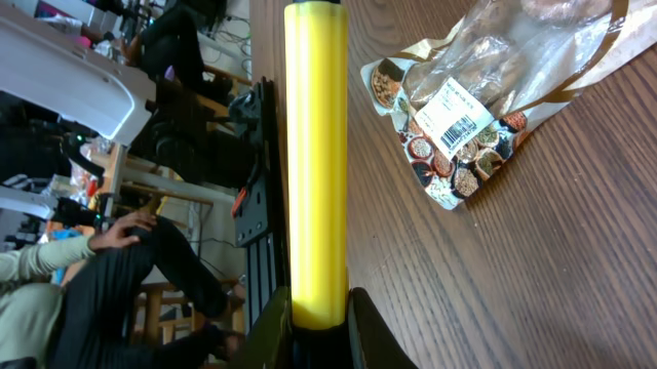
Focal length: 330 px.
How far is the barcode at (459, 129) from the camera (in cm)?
20.7
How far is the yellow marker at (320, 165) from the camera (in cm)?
7.4
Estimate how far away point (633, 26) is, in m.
0.171
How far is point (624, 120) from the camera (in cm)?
18.4
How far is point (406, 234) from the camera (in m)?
0.267
